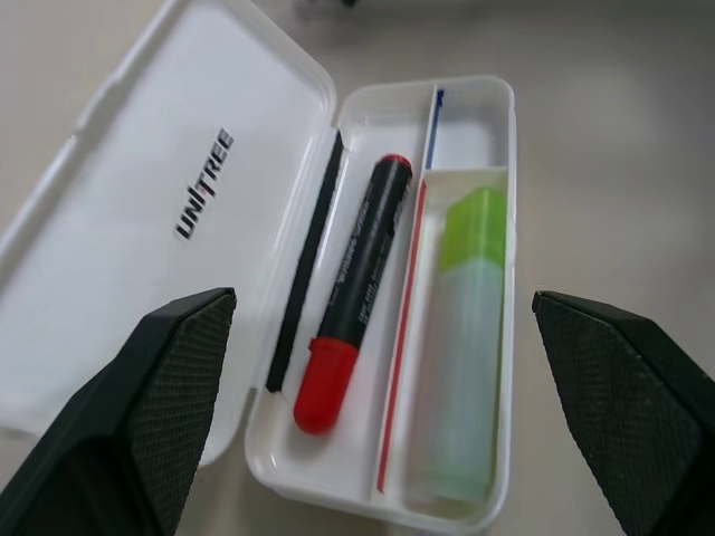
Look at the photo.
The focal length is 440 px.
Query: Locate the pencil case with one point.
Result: (168, 212)
